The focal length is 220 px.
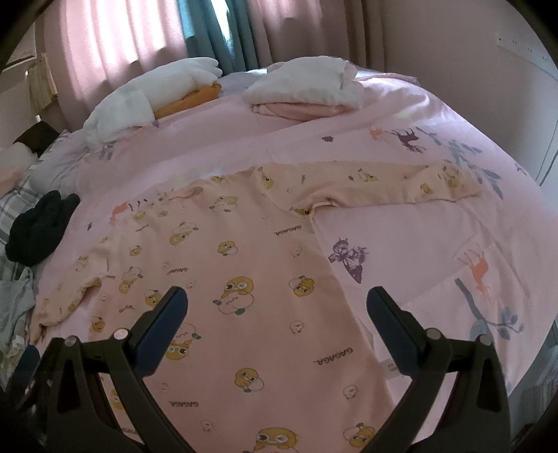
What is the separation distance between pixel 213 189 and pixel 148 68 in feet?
3.81

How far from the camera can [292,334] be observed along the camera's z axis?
0.17 m

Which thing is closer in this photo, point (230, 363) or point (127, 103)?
point (230, 363)

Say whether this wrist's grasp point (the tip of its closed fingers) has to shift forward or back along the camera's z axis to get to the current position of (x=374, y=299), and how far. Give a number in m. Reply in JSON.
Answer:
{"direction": "back", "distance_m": 0.035}

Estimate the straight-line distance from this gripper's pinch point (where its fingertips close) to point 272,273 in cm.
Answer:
9.2

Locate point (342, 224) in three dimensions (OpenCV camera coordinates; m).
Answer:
(0.077, -0.005, 0.254)

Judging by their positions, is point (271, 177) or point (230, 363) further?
point (271, 177)

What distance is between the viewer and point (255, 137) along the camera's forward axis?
0.44 meters

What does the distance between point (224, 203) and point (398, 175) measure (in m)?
0.28

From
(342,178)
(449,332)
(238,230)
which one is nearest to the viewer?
(449,332)

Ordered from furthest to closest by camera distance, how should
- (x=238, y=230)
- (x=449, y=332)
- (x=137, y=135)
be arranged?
(x=137, y=135) > (x=238, y=230) > (x=449, y=332)

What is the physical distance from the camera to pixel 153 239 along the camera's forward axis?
11.12 inches

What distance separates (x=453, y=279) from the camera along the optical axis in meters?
0.17

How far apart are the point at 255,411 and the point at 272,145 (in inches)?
16.41

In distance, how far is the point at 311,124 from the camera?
41.9 cm

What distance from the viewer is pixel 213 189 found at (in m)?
0.33

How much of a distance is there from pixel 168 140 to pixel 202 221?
0.35 m

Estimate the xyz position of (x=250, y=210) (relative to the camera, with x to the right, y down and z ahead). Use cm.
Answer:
(-4.0, -2.4, 29.0)

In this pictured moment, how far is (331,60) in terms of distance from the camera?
41.5cm

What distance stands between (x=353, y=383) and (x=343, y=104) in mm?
484

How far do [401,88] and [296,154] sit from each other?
478 mm

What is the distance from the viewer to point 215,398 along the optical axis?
0.14m

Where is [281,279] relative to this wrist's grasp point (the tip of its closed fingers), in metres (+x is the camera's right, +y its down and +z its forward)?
(0.000, 0.016, 0.084)

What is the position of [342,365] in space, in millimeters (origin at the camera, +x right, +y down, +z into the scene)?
(52, 114, 145)

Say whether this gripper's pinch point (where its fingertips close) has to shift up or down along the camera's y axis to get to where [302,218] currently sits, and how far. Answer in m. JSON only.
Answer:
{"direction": "up", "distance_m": 0.048}

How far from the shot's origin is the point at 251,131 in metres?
0.47

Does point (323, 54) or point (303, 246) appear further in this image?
point (323, 54)
